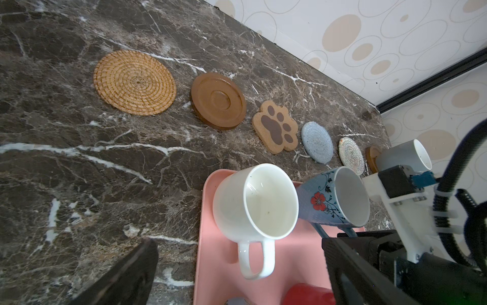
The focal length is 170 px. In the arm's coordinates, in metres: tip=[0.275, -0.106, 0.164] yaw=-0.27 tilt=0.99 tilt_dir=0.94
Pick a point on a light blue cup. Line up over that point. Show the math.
Light blue cup: at (332, 200)
Where the gripper would land: (181, 244)
Error right in the image ≈ 0.170 m
Error up in the image ≈ 0.047 m
Image right, in the arm's axes = (cos(yaw), sin(yaw)) = (cos(-0.27), sin(-0.27)) = (0.964, -0.267)
Image up, in the arm's axes = (-sin(yaw), cos(yaw)) = (0.267, 0.964)
Move = error right × image right + error up × image up = 0.170 × (0.964, -0.267) + 0.047 × (0.267, 0.964) = (0.176, 0.000) m
Target = tip + move = (0.275, -0.106) + (0.176, 0.000) = (0.451, -0.106) m
Length of the move = √(0.176² + 0.000²) = 0.176 m
Lined up to begin with (within 0.02 m)? 0.176 ≥ 0.02, so no
